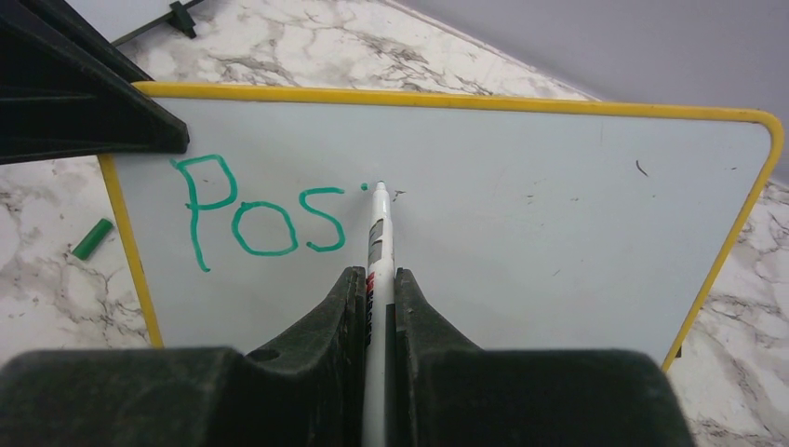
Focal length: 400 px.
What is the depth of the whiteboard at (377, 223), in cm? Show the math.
Real size ≈ 35.1 cm
Edge pixels: (116, 214), (735, 236)
Apparent size = √((735 − 116)² + (236 − 214)²) = 619 px
Depth = focal length × real size / apparent size = 400 × 35.1 / 619 = 22.7 cm
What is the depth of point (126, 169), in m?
0.186
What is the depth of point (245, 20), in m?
0.527
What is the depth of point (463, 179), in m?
0.208
